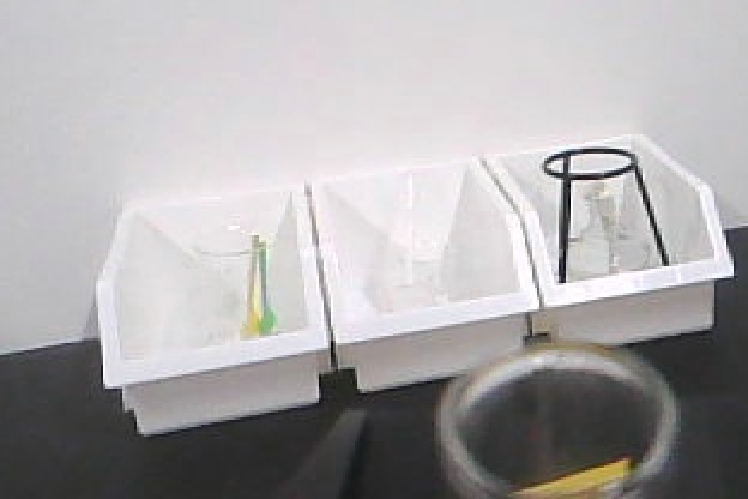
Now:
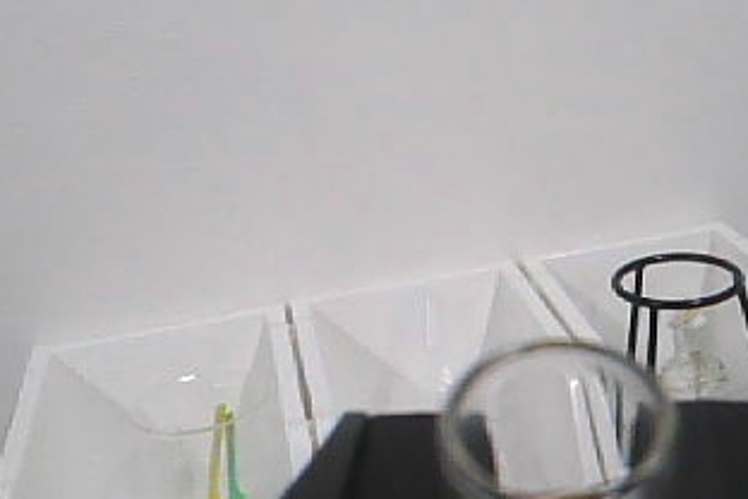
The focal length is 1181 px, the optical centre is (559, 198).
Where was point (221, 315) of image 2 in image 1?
[258, 189]
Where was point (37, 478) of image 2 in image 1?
[128, 280]
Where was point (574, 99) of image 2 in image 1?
[523, 34]
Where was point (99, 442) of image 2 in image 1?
[169, 275]
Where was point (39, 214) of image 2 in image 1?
[129, 108]
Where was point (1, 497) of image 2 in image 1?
[106, 283]
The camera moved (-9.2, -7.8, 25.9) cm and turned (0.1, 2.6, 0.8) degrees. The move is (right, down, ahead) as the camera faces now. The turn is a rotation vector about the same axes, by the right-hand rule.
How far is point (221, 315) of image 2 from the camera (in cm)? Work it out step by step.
In image 1: (258, 189)
Lens distortion: small
Corrected for the turn = (258, 189) rotated by (-0.1, -2.6, -0.8) degrees = (200, 196)
Parallax in y = 196 - 315 = -119 px
Pixels from centre = 196 - 198 = -2 px
Depth = (focal length × move down - pixels from centre × move ahead) / parallax = (1181 × (-7.8) - (-2) × 25.9) / (-119) = (-9211.8 - (-51.8)) / (-119) = -9160 / (-119) = 77.0 cm
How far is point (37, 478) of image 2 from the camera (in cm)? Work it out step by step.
In image 1: (128, 280)
Lens distortion: small
Corrected for the turn = (128, 280) rotated by (-0.1, -2.6, -0.8) degrees = (67, 290)
Parallax in y = 290 - 478 = -188 px
Pixels from centre = 290 - 198 = 92 px
Depth = (focal length × move down - pixels from centre × move ahead) / parallax = (1181 × (-7.8) - 92 × 25.9) / (-188) = (-9211.8 - 2382.8) / (-188) = -11594.6 / (-188) = 61.7 cm
